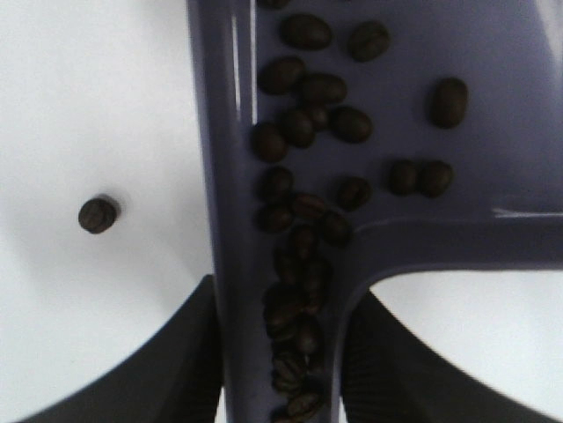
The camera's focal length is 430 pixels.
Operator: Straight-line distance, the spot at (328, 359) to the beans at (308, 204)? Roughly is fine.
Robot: about 4 cm
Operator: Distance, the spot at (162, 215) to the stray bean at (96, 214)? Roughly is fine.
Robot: about 2 cm
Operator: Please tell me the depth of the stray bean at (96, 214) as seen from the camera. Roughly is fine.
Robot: about 12 cm
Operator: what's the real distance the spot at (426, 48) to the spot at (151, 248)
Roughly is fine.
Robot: about 9 cm
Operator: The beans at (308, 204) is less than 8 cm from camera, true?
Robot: no
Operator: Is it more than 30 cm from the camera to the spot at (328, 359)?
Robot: no
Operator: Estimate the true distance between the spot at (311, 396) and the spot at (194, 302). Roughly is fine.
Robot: about 5 cm
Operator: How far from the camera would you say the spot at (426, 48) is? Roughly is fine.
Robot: about 11 cm
